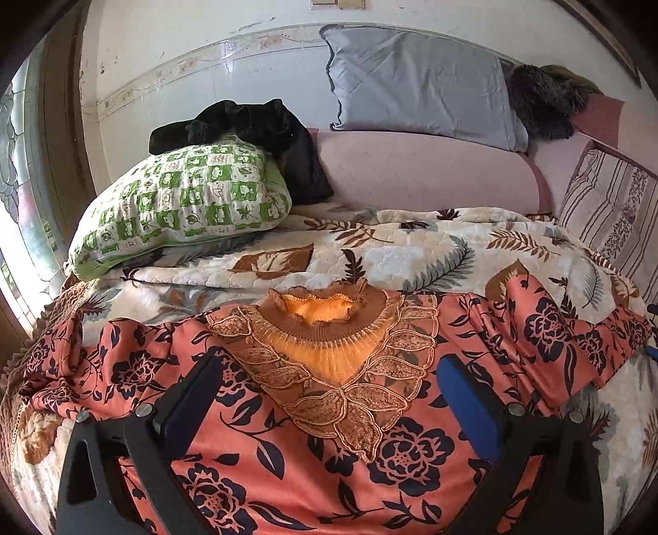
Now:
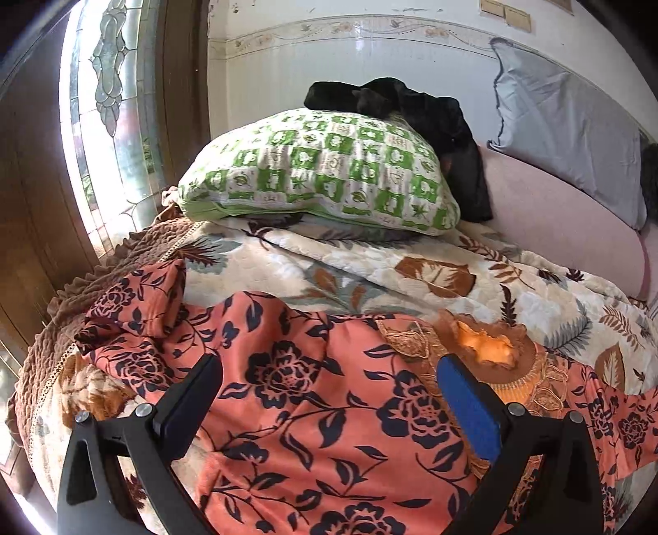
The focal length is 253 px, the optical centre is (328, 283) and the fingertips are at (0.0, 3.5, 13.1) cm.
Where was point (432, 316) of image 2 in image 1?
[264, 298]
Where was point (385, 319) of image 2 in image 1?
[212, 312]
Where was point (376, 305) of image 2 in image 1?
[216, 304]
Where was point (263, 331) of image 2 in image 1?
[121, 345]
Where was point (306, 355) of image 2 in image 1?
[154, 356]
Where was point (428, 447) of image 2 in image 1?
[228, 405]
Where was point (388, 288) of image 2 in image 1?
[224, 287]
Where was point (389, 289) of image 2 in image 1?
[225, 288]
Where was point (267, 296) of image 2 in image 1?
[122, 320]
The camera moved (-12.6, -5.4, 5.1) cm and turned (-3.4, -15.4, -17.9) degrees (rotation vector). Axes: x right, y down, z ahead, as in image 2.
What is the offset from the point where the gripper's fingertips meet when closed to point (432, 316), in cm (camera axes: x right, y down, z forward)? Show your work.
In image 1: (264, 298)
Lens distortion: too large to triangulate
Estimated depth ~ 29.8 cm
Right of the camera ~ 13.1 cm
Down from the camera ~ 4.2 cm
Offset = (right, down, depth) - fingertips = (13.1, 4.2, 29.8) - (0.0, 3.5, 13.1) = (13.1, 0.7, 16.7) cm
Is that point where the fingertips would close? no
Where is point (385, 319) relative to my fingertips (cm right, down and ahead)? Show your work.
In image 1: (212, 312)
Lens distortion: too large to triangulate
Estimated depth ~ 26.7 cm
Right of the camera ~ 6.2 cm
Down from the camera ~ 3.9 cm
Offset = (right, down, depth) - fingertips = (6.2, 3.9, 26.7) - (0.0, 3.5, 13.1) = (6.2, 0.4, 13.6) cm
Is that point where the fingertips would close? no
